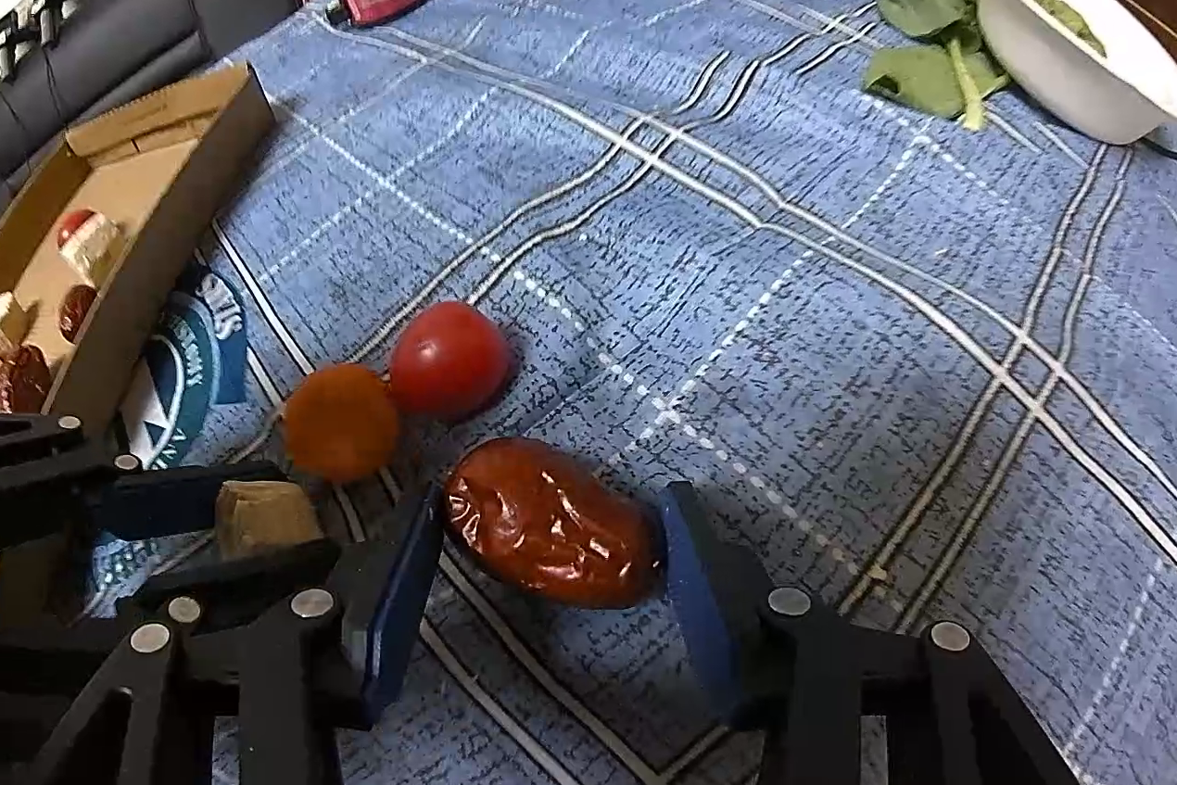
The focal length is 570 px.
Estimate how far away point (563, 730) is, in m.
0.109
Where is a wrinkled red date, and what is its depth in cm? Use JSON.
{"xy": [543, 526], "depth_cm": 10.5}
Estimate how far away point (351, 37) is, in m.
0.328
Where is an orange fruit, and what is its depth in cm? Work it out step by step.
Location: (337, 413)
Edges: (318, 371), (361, 478)
Apparent span = sqrt((361 - 318)^2 + (478 - 371)^2) = 115 px
True span ≈ 3.0 cm
Depth = focal length * true span / apparent span = 570 * 3.0 / 115 = 14.9 cm
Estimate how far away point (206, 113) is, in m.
0.282
